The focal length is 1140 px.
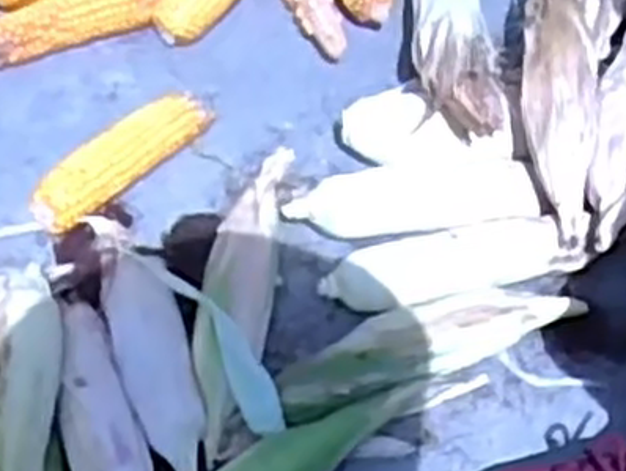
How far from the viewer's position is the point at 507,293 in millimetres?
844

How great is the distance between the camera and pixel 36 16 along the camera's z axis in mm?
1024

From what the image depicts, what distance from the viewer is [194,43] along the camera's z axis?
103.9 cm

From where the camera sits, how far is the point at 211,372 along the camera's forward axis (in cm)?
83.3

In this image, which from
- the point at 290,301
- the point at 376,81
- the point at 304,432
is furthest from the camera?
the point at 376,81

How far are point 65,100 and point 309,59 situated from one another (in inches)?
8.65

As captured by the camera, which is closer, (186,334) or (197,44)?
(186,334)

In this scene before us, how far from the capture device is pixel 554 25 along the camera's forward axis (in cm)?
89.9

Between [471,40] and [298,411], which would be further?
[471,40]

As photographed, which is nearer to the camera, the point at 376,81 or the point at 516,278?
the point at 516,278

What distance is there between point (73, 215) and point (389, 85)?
0.980 ft

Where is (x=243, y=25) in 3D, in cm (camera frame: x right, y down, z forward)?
(-6.4, -19.1, 104.1)

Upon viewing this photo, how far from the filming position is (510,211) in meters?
0.900

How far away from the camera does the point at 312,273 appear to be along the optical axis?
912 millimetres

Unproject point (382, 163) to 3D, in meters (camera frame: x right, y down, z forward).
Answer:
(0.057, -0.059, 0.930)

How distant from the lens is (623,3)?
0.987 metres

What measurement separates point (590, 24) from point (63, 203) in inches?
18.27

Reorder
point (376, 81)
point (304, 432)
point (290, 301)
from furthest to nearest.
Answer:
point (376, 81) → point (290, 301) → point (304, 432)

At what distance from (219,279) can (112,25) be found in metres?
0.304

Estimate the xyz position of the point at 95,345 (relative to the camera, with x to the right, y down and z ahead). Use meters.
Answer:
(-0.160, 0.081, 0.838)

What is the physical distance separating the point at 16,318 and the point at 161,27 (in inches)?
13.41

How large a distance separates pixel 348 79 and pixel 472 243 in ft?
0.707

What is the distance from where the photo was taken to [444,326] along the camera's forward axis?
2.698 feet
